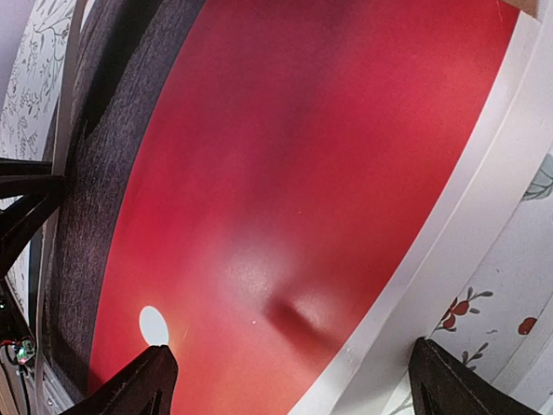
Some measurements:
Question: distance from camera to the point at (x=257, y=368)?
Answer: 12.3 cm

Question: how far is it the point at (x=41, y=286) to the point at (x=257, y=368)
Answer: 23.9 cm

Question: From the camera's viewpoint, is the point at (x=373, y=367) closer in than the point at (x=58, y=356)?
Answer: Yes

Question: Which of the point at (x=458, y=205) and the point at (x=41, y=286) is the camera farther from?
Answer: The point at (x=41, y=286)

